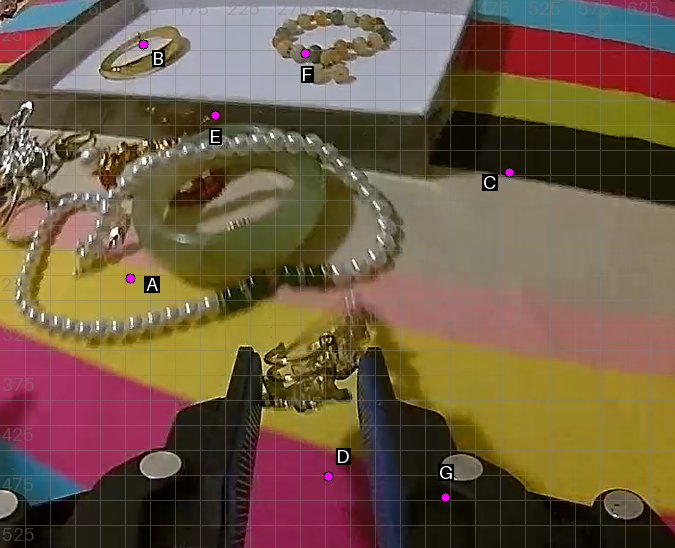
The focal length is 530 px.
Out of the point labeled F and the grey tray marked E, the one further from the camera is the point labeled F.
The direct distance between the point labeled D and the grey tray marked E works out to 7 inches.
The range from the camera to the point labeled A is 8 inches.
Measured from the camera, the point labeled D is 6 inches away.
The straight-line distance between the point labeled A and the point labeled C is 7 inches.
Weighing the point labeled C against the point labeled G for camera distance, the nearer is the point labeled G.
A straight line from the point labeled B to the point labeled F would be 6 inches long.
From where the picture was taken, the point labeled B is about 14 inches away.
